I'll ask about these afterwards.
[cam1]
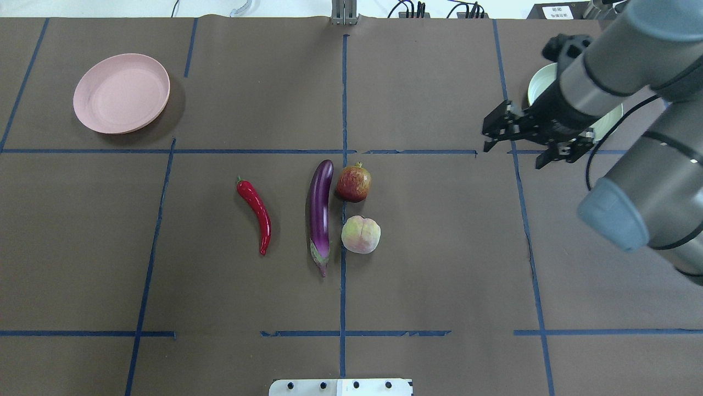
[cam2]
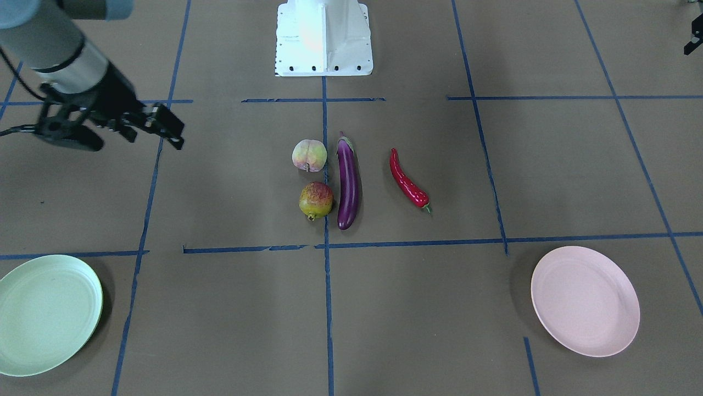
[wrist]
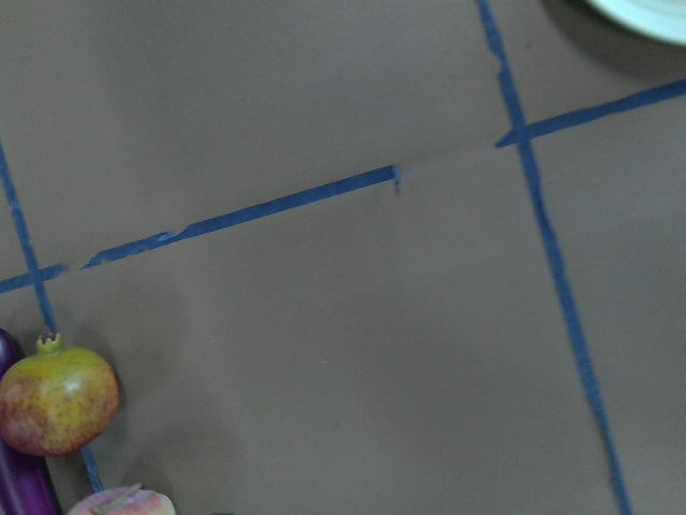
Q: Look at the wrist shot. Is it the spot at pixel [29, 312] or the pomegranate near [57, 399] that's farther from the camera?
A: the spot at pixel [29, 312]
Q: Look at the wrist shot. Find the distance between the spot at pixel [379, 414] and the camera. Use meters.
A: 0.374 m
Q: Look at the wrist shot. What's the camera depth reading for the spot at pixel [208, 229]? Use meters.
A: 0.386 m
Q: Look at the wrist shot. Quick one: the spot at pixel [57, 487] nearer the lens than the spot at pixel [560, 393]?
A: no
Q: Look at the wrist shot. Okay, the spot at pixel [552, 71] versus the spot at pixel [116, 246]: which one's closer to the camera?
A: the spot at pixel [552, 71]
